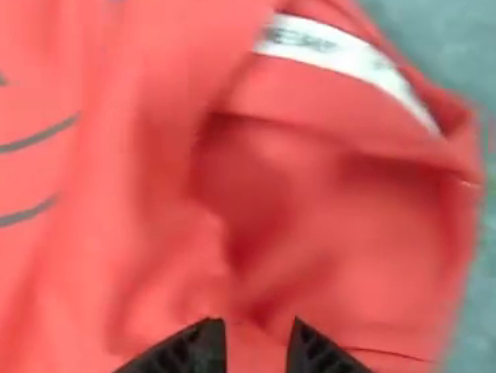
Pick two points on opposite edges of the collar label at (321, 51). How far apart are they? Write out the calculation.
True span ≈ 4.2 cm
Edges: (267, 26), (415, 94)
Span in pixels = √((415 − 267)² + (94 − 26)²) = 163 px
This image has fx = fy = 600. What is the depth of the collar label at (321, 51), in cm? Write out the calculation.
Depth = focal length × true span / span in pixels = 600 × 4.2 / 163 = 15.5 cm
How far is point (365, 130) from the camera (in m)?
0.152
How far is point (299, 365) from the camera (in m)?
0.118
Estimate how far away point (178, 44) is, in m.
0.144
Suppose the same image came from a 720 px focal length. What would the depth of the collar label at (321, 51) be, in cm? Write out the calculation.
Depth = focal length × true span / span in pixels = 720 × 4.2 / 163 = 18.6 cm
